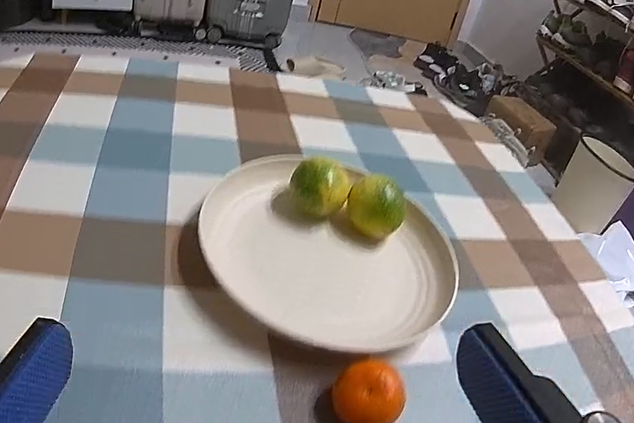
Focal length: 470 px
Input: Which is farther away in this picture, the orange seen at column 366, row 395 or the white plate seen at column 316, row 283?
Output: white plate
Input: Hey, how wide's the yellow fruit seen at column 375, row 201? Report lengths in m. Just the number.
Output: 0.049
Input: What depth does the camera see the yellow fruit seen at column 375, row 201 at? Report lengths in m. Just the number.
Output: 0.361
